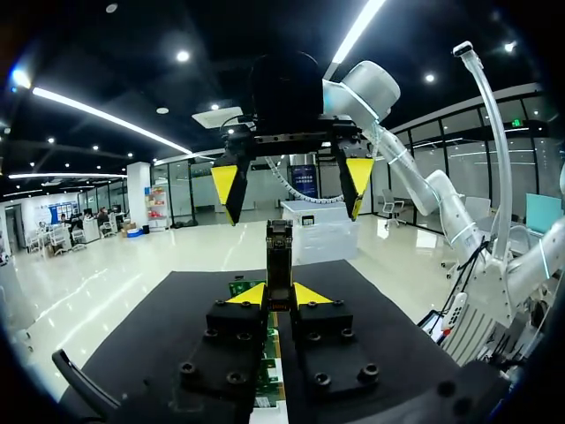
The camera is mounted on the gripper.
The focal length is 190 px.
farther object (point 410,83 | point 146,120) = point 146,120
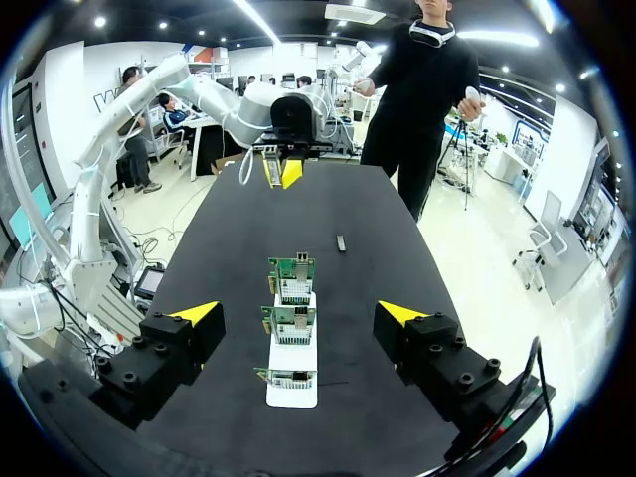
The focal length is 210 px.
farther object (point 169,119 | point 232,102) = point 169,119
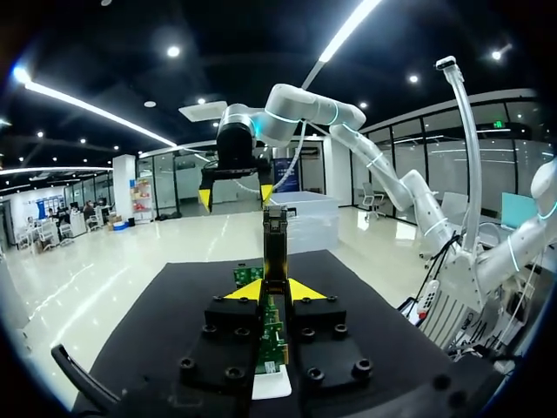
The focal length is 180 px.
farther object (point 325,109 | point 291,217) = point 291,217
